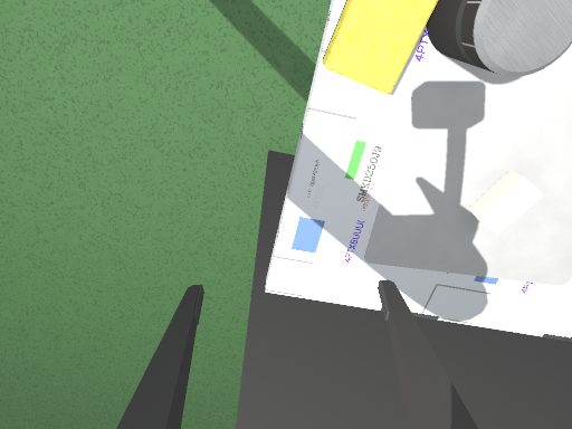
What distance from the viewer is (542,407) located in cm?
56.6

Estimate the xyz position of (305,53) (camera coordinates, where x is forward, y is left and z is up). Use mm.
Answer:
(1126, -57, 475)

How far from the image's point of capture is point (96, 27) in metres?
1.092

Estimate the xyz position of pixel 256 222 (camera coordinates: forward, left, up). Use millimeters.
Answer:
(1408, 109, -31)

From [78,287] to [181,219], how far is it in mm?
561

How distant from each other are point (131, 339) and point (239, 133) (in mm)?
1078

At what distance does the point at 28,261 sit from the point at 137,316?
0.471 m

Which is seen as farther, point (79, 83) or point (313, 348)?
point (79, 83)

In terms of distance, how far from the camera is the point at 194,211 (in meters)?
1.385

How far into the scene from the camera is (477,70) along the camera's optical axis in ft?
1.232

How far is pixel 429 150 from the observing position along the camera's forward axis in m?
0.415

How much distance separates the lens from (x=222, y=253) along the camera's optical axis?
1474 mm

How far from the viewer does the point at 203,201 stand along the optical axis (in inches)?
53.75

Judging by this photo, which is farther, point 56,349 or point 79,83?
point 56,349

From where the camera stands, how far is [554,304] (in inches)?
20.62

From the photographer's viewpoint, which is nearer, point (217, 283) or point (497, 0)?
point (497, 0)

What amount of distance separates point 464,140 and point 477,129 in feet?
0.055
